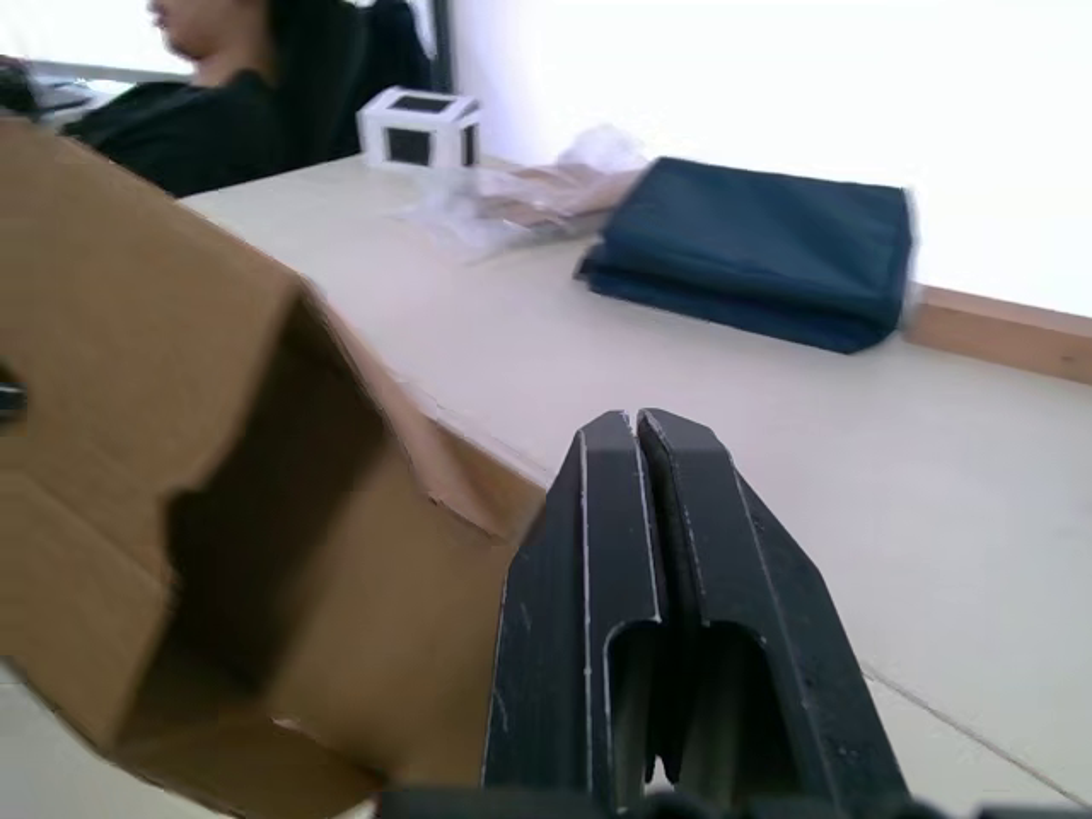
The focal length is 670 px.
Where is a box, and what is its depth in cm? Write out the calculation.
Location: (418, 128)
Opposite edges: (358, 126), (478, 129)
Apparent size = sqrt((478 - 358)^2 + (129 - 126)^2) = 120 px
Real size: about 13.9 cm
Distance from the camera = focal length * real size / apparent size = 670 * 13.9 / 120 = 77.6 cm
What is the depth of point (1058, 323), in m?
0.410
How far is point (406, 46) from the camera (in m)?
0.925
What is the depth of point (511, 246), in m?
0.569
